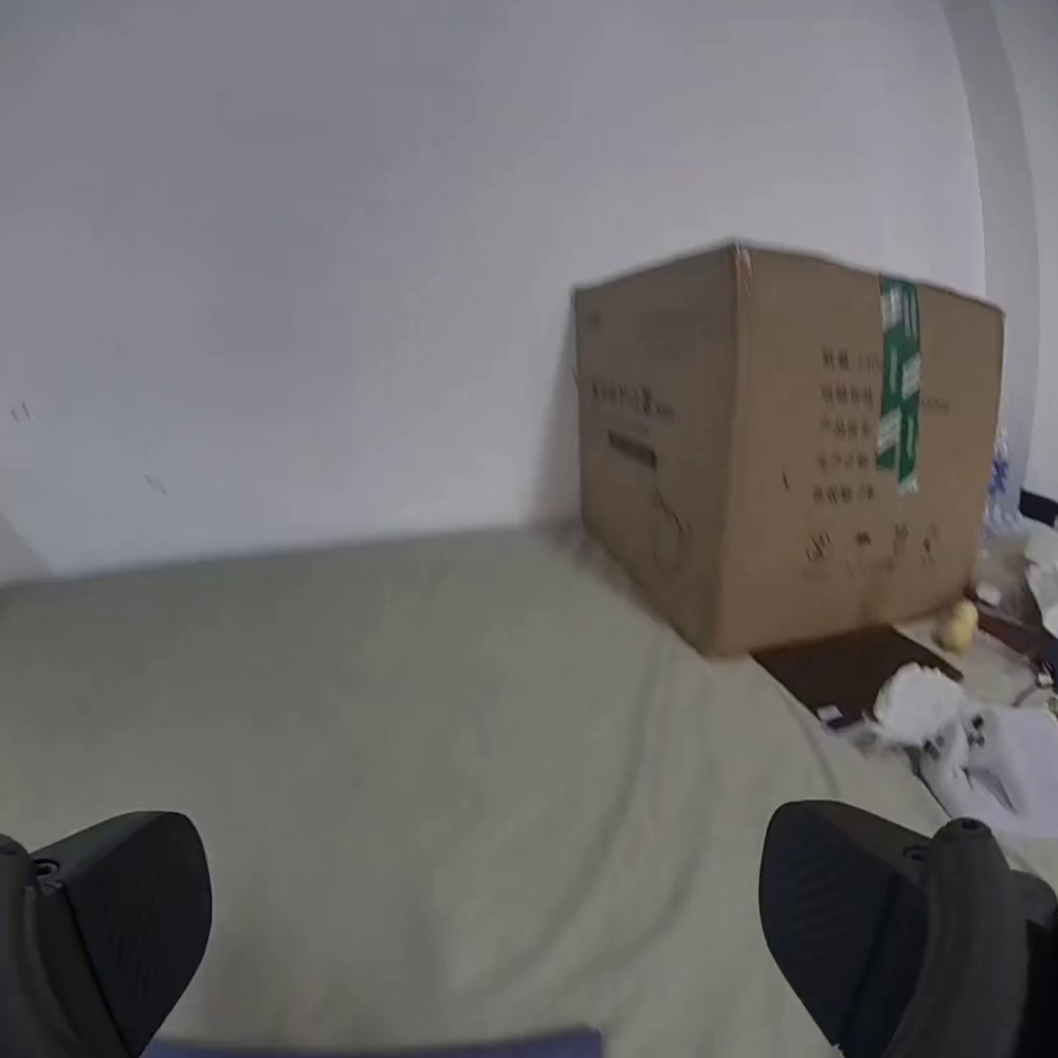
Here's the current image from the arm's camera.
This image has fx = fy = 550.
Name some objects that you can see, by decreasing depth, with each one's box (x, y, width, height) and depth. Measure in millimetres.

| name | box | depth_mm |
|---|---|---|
| yellow round object | [934, 600, 44, 55] | 605 |
| dark brown flat board | [753, 625, 209, 101] | 581 |
| large cardboard box | [574, 244, 429, 410] | 565 |

